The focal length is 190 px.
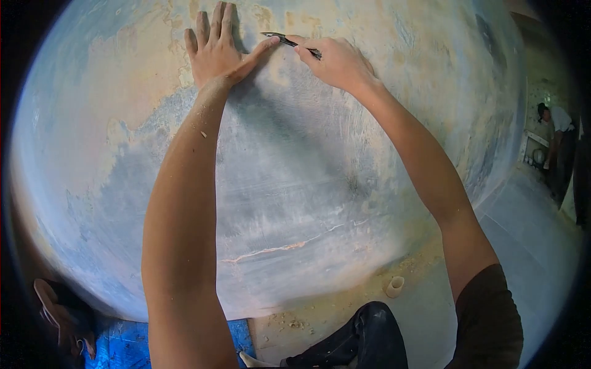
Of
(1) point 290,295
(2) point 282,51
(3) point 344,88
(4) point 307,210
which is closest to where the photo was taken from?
(3) point 344,88

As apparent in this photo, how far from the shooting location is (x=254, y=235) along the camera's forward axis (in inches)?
17.60

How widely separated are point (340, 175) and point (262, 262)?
0.326 m

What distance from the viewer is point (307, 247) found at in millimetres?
522

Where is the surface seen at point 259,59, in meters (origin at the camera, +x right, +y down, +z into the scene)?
(-0.067, -0.204, 0.260)

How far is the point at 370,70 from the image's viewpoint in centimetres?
24.7

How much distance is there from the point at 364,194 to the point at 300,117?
272mm

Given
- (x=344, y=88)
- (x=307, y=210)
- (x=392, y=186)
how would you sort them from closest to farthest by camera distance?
(x=344, y=88), (x=307, y=210), (x=392, y=186)

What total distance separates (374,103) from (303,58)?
132mm

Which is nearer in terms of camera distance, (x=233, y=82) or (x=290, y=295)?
(x=233, y=82)

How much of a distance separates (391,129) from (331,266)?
0.521m

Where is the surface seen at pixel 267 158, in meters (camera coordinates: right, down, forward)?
(-0.064, -0.049, 0.368)

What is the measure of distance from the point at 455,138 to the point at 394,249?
52.7 cm

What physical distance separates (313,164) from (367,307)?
1.769 feet

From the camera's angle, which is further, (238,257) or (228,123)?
(238,257)

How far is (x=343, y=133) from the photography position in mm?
389

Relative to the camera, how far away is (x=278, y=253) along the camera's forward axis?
0.505 m

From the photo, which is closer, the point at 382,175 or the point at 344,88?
the point at 344,88

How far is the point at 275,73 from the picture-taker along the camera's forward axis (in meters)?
0.297

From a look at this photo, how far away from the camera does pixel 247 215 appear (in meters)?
0.416

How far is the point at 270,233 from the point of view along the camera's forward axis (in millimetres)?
458

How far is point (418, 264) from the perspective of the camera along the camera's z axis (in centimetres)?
77.2

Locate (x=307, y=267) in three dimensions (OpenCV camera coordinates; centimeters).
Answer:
(2.6, 27.3, 57.2)
